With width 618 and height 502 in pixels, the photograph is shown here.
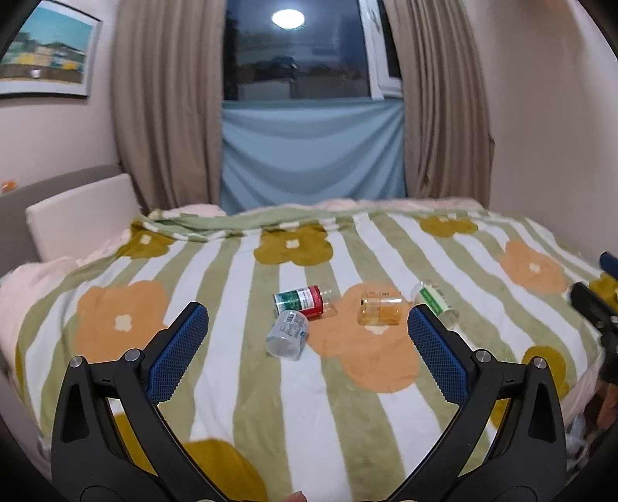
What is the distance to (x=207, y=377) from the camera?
31.2cm

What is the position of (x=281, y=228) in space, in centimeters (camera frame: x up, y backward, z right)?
(3.3, -84.2, -9.5)

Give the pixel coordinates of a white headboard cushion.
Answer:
(81, 216)

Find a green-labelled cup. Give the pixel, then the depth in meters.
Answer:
(435, 299), 0.379 meters

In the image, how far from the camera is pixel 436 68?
2.930ft

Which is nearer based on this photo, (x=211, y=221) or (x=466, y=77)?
(x=211, y=221)

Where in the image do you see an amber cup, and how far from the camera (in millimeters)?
[381, 309], 410 millimeters

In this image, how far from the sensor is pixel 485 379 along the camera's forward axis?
0.05m

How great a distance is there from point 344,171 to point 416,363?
113.9cm

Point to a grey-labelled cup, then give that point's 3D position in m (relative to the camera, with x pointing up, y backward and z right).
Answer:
(288, 335), at (-0.152, -0.349, -0.031)

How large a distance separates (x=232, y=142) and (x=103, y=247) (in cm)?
82.7

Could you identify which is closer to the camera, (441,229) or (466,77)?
(441,229)

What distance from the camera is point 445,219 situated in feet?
2.54

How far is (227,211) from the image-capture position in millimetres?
1279

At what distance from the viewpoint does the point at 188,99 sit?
861mm

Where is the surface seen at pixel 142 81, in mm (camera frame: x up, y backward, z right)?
(791, -788, -838)

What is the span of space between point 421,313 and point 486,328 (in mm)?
419

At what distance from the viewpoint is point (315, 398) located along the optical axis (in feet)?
0.93

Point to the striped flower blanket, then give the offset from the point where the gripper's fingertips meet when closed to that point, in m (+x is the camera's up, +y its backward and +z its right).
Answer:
[240,390], offset (-0.197, -0.166, -0.103)

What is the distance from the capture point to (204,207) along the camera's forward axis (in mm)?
906

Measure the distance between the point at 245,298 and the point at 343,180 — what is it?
986mm

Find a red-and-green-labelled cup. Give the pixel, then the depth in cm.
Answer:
(301, 301), 43.2 cm

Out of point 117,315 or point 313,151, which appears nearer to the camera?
point 117,315
